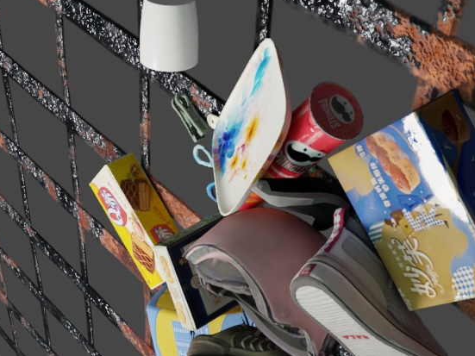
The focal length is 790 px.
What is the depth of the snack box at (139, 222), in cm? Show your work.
Edges: (100, 170), (163, 281)
Actual size across the view ≈ 23.2 cm
Apparent size = √((163 - 100)² + (281 - 170)²) = 128 px
Distance from the camera = focal length × actual size / apparent size = 790 × 23.2 / 128 = 143.2 cm
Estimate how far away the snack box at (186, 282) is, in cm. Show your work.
Edges: (182, 230), (220, 315)
Actual size across the view ≈ 14.4 cm
Apparent size = √((220 - 182)² + (315 - 230)²) = 93 px
Distance from the camera = focal length × actual size / apparent size = 790 × 14.4 / 93 = 122.3 cm
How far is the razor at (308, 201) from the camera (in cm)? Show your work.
Edges: (254, 186), (333, 222)
Actual size across the view ≈ 10.6 cm
Apparent size = √((333 - 254)² + (222 - 186)²) = 87 px
Distance from the camera = focal length × actual size / apparent size = 790 × 10.6 / 87 = 96.3 cm
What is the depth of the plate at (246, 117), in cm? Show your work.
Edges: (271, 39), (224, 215)
Actual size across the view ≈ 22.8 cm
Apparent size = √((271 - 224)² + (215 - 39)²) = 182 px
Distance from the camera = focal length × actual size / apparent size = 790 × 22.8 / 182 = 99.0 cm
